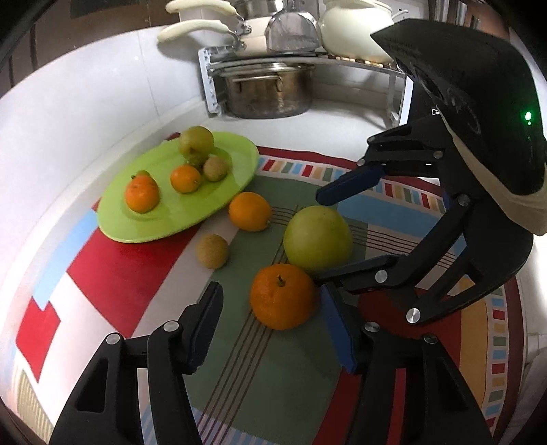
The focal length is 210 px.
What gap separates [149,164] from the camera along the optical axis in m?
0.269

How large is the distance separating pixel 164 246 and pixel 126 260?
0.047m

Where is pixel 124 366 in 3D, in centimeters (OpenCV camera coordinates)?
(-5.1, 4.6, 4.8)

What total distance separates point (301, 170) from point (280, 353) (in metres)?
0.196

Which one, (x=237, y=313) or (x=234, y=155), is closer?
(x=237, y=313)

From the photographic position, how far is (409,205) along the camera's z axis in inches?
7.63

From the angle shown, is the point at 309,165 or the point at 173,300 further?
the point at 309,165

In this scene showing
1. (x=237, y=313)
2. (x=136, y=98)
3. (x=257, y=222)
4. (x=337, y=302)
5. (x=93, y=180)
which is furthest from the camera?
(x=136, y=98)

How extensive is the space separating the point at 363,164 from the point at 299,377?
15.3cm

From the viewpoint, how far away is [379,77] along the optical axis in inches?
14.86

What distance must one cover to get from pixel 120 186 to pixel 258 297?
25.6 centimetres

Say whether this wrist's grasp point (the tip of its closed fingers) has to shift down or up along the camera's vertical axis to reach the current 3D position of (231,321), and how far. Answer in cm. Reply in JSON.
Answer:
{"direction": "down", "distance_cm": 2.7}

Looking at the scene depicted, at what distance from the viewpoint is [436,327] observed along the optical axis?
0.111m

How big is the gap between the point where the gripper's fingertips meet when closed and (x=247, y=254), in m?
0.046

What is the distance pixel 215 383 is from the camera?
10.5cm

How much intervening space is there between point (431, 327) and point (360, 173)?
0.428ft

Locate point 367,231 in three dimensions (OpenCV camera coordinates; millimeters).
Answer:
(87, -1, 175)

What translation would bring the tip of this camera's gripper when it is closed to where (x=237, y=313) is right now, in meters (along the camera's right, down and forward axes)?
(-0.023, 0.022, 0.007)

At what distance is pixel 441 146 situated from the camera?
89mm

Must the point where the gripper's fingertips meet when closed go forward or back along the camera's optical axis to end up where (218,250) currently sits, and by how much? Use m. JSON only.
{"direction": "forward", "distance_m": 0.022}

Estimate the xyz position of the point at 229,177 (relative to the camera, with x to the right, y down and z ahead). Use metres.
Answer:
(-0.046, -0.060, 0.223)

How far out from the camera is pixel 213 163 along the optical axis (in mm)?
218

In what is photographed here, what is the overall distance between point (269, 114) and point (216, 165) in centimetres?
22.3

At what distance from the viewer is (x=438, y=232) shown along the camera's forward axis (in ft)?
0.250

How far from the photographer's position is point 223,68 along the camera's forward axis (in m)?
0.308

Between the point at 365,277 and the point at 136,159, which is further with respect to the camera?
the point at 136,159

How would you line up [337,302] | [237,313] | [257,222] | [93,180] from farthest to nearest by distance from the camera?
[93,180], [257,222], [237,313], [337,302]
